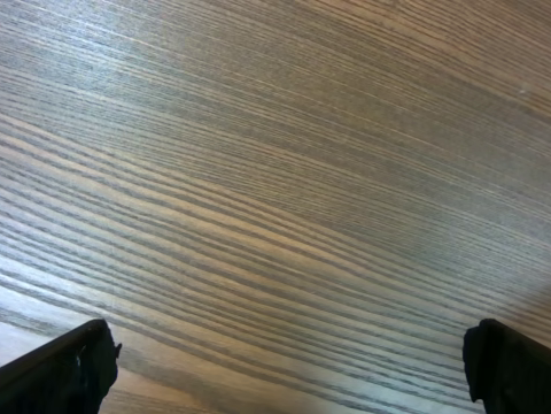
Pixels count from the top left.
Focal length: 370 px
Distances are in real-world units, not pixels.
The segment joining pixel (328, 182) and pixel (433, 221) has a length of 7.8 cm.
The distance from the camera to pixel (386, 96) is 23.2 cm.
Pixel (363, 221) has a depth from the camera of 24.5 cm.
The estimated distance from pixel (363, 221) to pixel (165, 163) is 13.0 cm.
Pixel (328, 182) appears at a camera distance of 23.9 cm.
